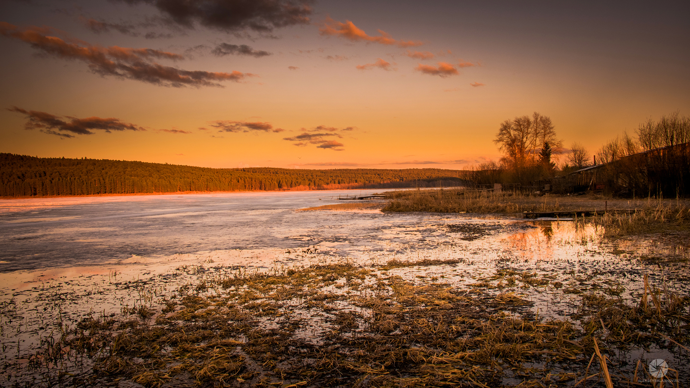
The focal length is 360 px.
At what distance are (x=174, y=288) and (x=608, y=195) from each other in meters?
28.1

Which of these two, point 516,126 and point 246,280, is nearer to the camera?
point 246,280

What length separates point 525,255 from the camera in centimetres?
804

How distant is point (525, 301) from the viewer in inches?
187

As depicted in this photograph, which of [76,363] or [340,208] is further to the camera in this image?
[340,208]

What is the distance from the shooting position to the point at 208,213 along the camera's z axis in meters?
24.8

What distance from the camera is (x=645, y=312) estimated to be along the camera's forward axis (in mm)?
4086

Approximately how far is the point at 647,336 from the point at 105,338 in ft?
18.6

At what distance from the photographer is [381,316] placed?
431cm

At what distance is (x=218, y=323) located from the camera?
4.29 metres

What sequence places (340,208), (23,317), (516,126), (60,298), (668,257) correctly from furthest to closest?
(516,126) > (340,208) > (668,257) > (60,298) > (23,317)

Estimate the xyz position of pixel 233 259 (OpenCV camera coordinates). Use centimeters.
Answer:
(-265, 155, 846)

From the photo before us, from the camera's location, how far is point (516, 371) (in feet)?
9.93

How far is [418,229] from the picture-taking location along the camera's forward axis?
1362cm

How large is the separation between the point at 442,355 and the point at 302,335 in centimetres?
147

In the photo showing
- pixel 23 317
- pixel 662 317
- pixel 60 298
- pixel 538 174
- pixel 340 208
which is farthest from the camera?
pixel 538 174

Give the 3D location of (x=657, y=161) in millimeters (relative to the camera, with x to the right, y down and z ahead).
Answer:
(16814, -1752, 19219)

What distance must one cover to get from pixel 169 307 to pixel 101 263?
15.4ft

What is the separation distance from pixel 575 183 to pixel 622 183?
9.97m

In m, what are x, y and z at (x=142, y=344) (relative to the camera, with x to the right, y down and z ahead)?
(-2.11, 1.57, 3.72)

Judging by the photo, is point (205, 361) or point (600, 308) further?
point (600, 308)

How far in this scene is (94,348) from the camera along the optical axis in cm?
366

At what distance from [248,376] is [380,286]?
2928mm
